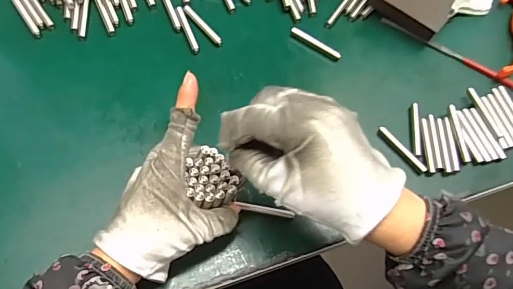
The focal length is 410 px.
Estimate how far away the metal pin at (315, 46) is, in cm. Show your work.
Opposite edges: (290, 29), (340, 58)
Physical span ≈ 6.0 cm
Apparent span = sqrt((340 - 290)^2 + (58 - 29)^2) = 58 px
Depth = focal length * physical span / apparent span = 410 * 6.0 / 58 = 42.4 cm
